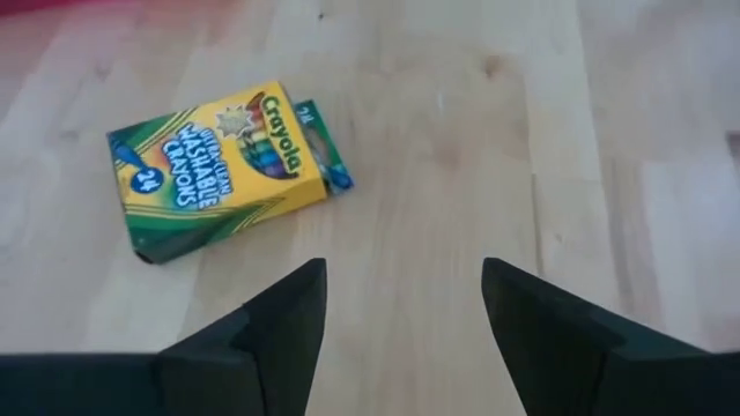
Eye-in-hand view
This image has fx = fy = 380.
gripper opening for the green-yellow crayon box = 7.4 cm
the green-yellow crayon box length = 11.9 cm
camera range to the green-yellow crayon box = 19.8 cm
